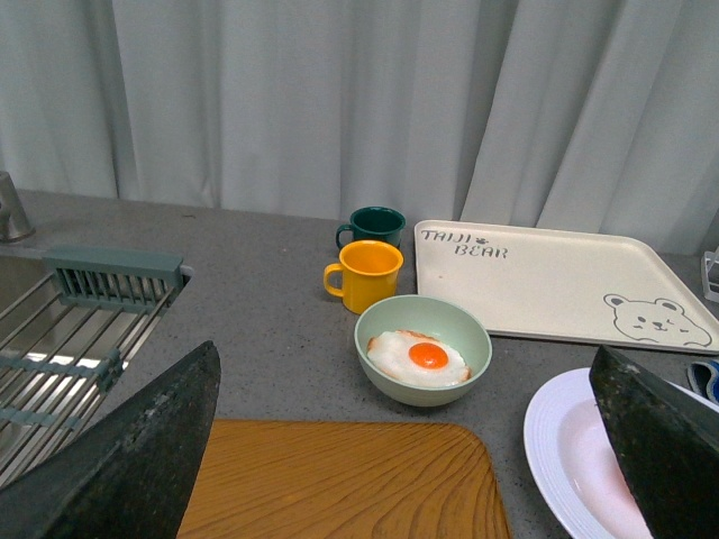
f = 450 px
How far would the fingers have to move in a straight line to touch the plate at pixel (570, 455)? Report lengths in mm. 360 mm
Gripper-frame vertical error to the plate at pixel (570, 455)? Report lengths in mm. down: 261 mm
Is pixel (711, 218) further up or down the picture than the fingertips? up
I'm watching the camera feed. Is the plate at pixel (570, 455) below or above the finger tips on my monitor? below
